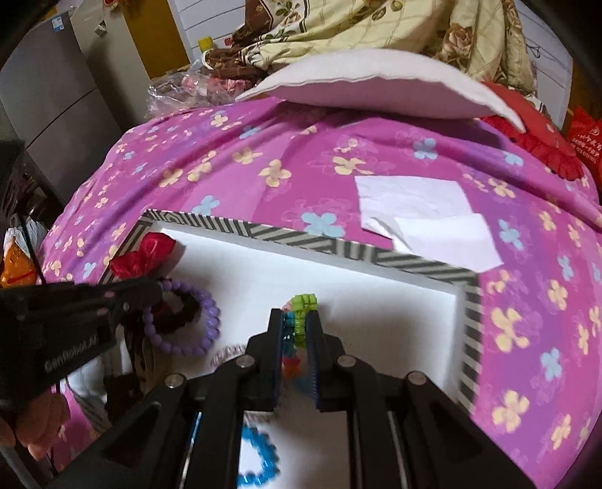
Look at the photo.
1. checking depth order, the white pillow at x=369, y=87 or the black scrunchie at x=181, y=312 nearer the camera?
The black scrunchie.
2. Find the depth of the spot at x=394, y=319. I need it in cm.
Approximately 15 cm.
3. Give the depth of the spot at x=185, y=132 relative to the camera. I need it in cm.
Approximately 44 cm.
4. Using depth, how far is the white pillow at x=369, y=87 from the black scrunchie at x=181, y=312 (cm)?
Approximately 34 cm.
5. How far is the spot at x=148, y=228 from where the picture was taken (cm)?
Approximately 24 cm.
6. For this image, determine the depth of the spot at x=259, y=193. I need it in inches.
Approximately 10 in.
